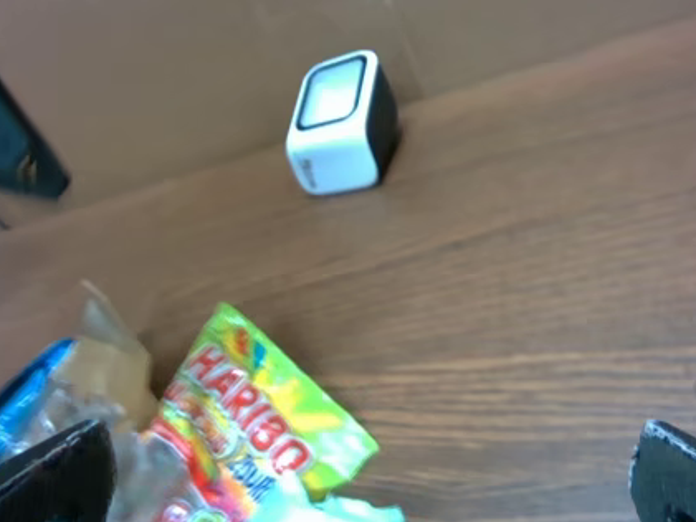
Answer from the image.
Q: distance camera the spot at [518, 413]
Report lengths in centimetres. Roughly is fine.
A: 27 cm.
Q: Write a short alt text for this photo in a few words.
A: Snack packaging and a small boxy device on a tabletop
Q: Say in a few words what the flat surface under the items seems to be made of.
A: Brown wood or wood-look material
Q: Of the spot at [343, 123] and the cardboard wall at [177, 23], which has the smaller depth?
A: The spot at [343, 123].
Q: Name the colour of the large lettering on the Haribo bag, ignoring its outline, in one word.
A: Red
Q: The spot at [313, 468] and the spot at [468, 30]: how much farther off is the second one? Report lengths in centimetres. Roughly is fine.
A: 26 cm.
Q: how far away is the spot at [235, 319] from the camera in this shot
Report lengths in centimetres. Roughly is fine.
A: 36 cm.
